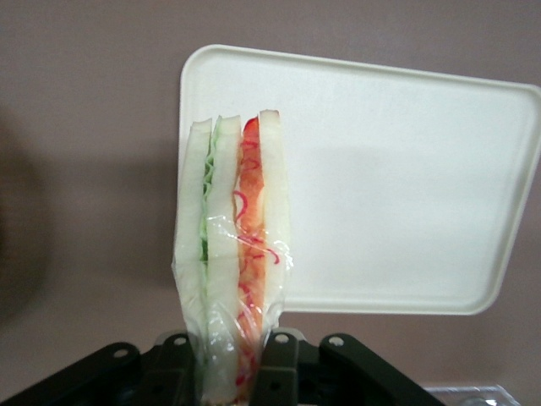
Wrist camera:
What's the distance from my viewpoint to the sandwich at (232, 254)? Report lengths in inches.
Roughly 5.4 inches
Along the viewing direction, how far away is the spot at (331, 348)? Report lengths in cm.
Roughly 10.8 centimeters
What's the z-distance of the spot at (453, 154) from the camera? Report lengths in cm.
Roughly 35.2 centimeters
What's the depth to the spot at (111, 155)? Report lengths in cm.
Roughly 32.0 centimeters
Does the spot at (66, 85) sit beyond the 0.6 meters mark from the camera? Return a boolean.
False
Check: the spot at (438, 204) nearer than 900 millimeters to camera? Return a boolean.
True
